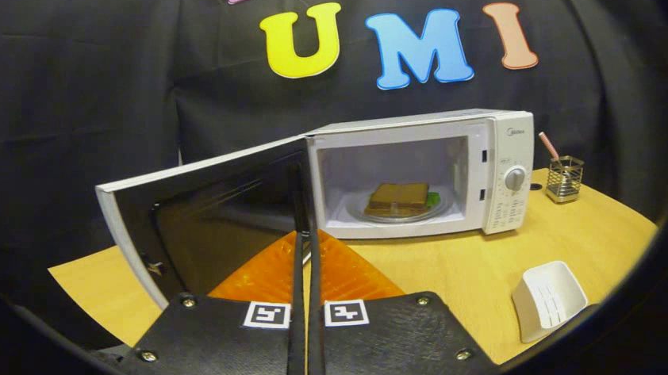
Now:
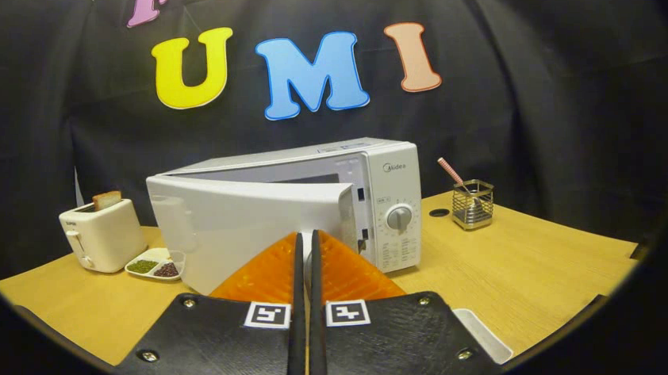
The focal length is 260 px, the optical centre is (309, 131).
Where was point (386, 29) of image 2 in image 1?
[485, 8]
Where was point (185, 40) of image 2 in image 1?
[293, 14]
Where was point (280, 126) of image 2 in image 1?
[390, 96]
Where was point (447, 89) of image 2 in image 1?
[542, 69]
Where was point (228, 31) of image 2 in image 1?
[336, 5]
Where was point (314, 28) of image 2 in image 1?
[418, 4]
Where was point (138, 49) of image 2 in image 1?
[244, 23]
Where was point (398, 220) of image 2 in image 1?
[514, 181]
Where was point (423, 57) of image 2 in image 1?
[520, 36]
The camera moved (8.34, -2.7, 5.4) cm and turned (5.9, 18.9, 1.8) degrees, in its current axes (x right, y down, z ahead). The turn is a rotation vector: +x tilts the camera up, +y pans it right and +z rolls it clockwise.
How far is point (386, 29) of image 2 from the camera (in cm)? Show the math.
In image 1: (485, 8)
Lens distortion: too large to triangulate
Estimated depth ~ 82.7 cm
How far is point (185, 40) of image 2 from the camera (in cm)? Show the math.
In image 1: (293, 14)
Lens distortion: too large to triangulate
Estimated depth ~ 83.4 cm
